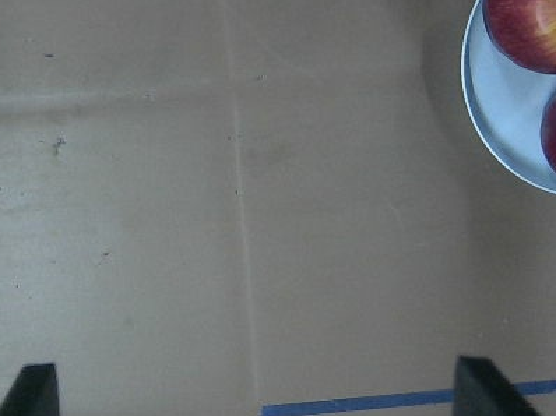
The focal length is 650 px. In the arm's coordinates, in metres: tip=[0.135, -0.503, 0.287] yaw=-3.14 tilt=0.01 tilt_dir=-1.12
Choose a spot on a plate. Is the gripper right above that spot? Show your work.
Plate: pixel (506, 97)
Spot straight below the gripper: (226, 194)
Gap right in the picture ≈ 0.188 m
Gap up in the picture ≈ 0.064 m
Picture right, in the arm's axes = (cos(yaw), sin(yaw)) = (cos(-3.14), sin(-3.14)) = (-1.000, -0.002)
Picture up, in the arm's axes = (-sin(yaw), cos(yaw)) = (0.002, -1.000)
Move = gap right · picture right + gap up · picture up = 0.188 · (-1.000, -0.002) + 0.064 · (0.002, -1.000) = (-0.188, -0.064) m
New position = tip + move = (0.135, -0.503) + (-0.188, -0.064) = (-0.053, -0.567) m
Distance to move = √((-0.188)² + (-0.064)²) = 0.199 m
Lined up (within 0.02 m)? 0.199 ≥ 0.02, so no
